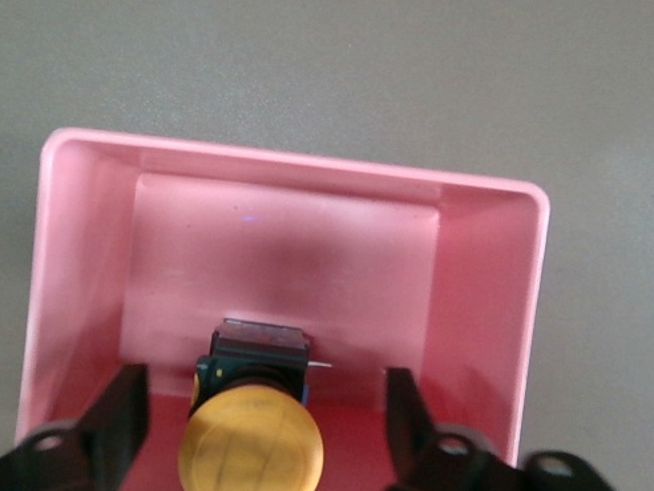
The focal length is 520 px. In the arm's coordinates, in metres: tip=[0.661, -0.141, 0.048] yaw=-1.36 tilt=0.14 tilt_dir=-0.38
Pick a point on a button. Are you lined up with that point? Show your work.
Button: pixel (251, 457)
Where the gripper would land: (271, 389)
Gap right in the image ≈ -0.005 m
Gap up in the image ≈ -0.006 m
Image right, in the arm's axes = (cos(yaw), sin(yaw)) = (cos(-1.36), sin(-1.36)) = (0.209, -0.978)
Image up, in the arm's axes = (-sin(yaw), cos(yaw)) = (0.978, 0.209)
Move = gap right × image right + gap up × image up = -0.005 × (0.209, -0.978) + (-0.006) × (0.978, 0.209) = (-0.007, 0.004) m
New position = tip + move = (0.661, -0.141) + (-0.007, 0.004) = (0.654, -0.137) m
Distance to move = √((-0.007)² + 0.004²) = 0.008 m
Lined up (within 0.02 m)? 0.008 < 0.02, so yes
